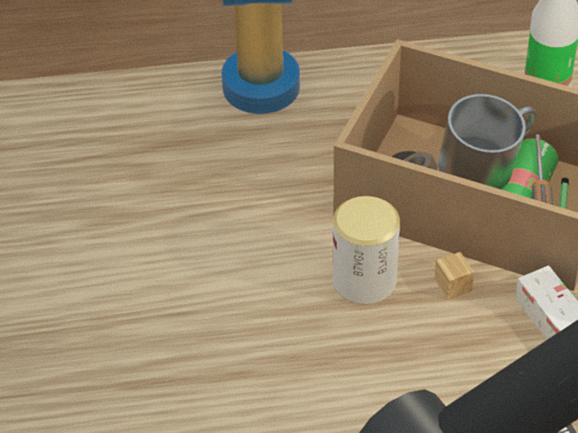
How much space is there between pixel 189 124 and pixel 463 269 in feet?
1.408

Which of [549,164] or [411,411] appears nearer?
[411,411]

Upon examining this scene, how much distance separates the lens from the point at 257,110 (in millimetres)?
1992

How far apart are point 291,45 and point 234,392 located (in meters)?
1.442

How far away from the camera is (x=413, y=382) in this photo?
1.713m

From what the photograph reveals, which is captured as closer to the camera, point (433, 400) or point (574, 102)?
point (433, 400)

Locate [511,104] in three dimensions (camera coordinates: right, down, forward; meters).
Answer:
(0.259, -0.131, 1.814)

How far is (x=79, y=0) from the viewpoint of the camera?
3.151 metres

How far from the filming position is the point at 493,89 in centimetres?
189.3

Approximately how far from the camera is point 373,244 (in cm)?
170.7

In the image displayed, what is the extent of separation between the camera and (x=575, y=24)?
6.210 feet

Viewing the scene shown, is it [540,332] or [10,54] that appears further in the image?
[10,54]

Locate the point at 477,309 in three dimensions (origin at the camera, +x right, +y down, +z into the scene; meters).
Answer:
(0.215, 0.107, 1.779)

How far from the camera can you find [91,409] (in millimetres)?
1696

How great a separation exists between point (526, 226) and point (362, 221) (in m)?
0.188

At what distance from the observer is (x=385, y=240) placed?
5.611ft

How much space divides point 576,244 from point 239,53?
0.504 m
